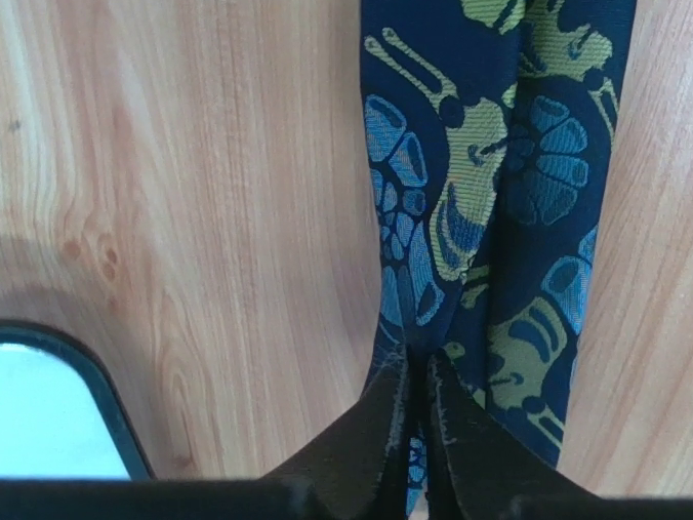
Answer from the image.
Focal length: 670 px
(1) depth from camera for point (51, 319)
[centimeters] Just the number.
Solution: 20.3
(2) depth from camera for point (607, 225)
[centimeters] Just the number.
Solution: 14.1
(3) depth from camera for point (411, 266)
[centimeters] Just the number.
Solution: 13.3
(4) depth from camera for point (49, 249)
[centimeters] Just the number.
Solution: 19.0
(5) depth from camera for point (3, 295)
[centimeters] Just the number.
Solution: 20.4
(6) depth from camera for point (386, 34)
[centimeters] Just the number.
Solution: 12.3
